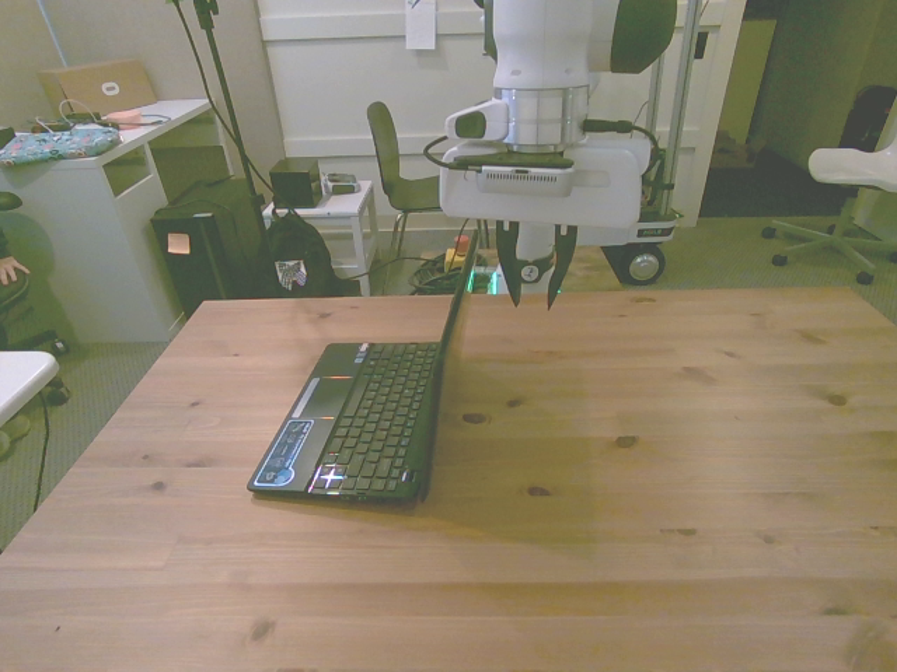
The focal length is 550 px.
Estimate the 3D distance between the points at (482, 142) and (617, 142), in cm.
12.2
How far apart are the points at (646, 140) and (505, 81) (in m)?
0.137
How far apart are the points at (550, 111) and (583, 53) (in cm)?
5.5
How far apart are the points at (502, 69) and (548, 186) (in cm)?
11.3
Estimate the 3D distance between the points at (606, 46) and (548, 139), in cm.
12.3
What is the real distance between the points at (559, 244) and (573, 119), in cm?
12.2
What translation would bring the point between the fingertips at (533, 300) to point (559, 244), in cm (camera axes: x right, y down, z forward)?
1.9, -5.3, -5.3
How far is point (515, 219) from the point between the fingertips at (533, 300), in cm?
9.6
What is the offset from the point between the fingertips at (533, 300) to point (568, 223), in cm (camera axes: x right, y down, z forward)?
2.4, -7.2, -6.6
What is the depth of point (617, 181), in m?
0.503
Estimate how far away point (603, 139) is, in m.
0.504
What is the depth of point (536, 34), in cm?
44.7
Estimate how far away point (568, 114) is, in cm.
47.9
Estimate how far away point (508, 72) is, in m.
0.476
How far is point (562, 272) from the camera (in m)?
0.571
